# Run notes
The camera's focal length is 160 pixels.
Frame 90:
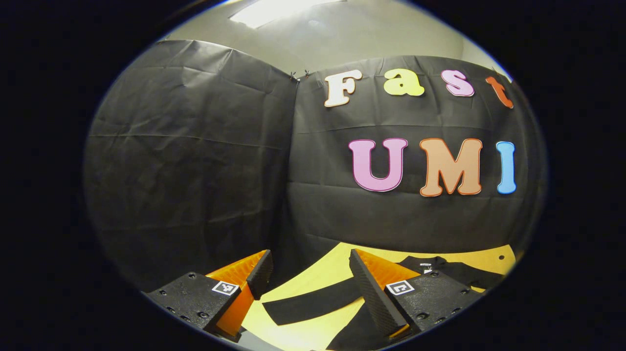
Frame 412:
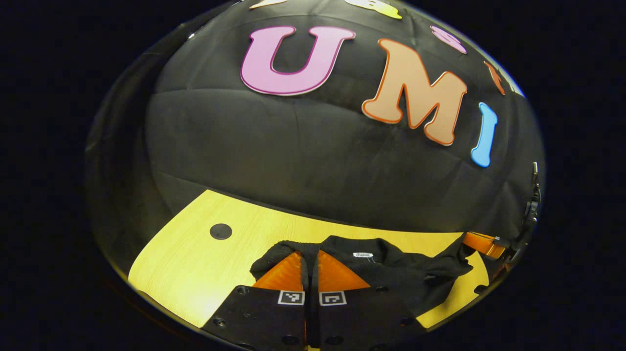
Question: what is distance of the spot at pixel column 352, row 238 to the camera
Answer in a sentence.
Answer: Measured from the camera, the spot at pixel column 352, row 238 is 34.3 centimetres away.

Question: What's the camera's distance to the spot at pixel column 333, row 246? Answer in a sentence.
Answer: In camera coordinates, the spot at pixel column 333, row 246 has a depth of 28.8 centimetres.

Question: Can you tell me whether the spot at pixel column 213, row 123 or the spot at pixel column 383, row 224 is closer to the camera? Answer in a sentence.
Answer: Between the spot at pixel column 213, row 123 and the spot at pixel column 383, row 224, the lens is nearest to the spot at pixel column 213, row 123.

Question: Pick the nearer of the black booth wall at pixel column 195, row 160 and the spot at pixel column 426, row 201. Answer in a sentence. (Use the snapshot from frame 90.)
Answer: Measured from the camera, the closer of the black booth wall at pixel column 195, row 160 and the spot at pixel column 426, row 201 is the black booth wall at pixel column 195, row 160.

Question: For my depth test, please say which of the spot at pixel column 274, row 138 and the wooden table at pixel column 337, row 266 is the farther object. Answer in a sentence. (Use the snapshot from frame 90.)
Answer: Looking at the spot at pixel column 274, row 138 and the wooden table at pixel column 337, row 266, the one further back is the spot at pixel column 274, row 138.

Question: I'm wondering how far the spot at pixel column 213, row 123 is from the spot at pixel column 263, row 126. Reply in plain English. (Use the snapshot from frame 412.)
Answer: Straight-line distance, the spot at pixel column 263, row 126 to the spot at pixel column 213, row 123: 14.9 centimetres.

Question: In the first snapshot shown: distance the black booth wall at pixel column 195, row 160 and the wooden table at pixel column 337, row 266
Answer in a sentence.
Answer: The wooden table at pixel column 337, row 266 lies at a distance from the black booth wall at pixel column 195, row 160 of about 74.9 centimetres.

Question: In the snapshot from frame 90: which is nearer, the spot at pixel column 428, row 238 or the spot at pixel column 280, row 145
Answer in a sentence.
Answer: Comparing how far the spot at pixel column 428, row 238 and the spot at pixel column 280, row 145 are from the camera, the nearer is the spot at pixel column 428, row 238.

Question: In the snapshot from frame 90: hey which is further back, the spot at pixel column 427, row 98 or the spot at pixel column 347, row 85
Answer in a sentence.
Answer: Between the spot at pixel column 427, row 98 and the spot at pixel column 347, row 85, the one lying at greater depth is the spot at pixel column 347, row 85.

